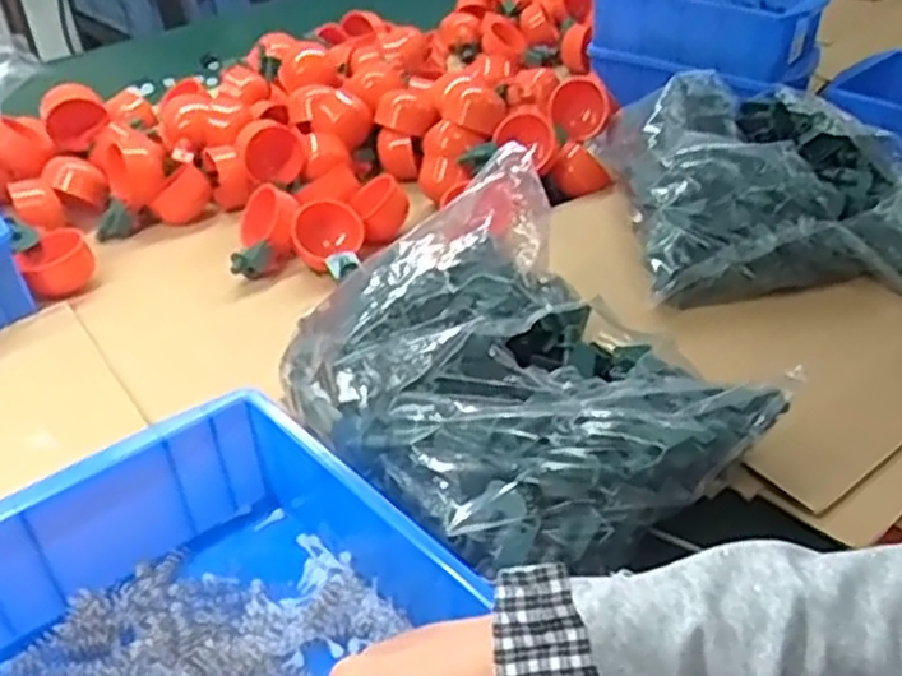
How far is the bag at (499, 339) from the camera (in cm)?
57.0
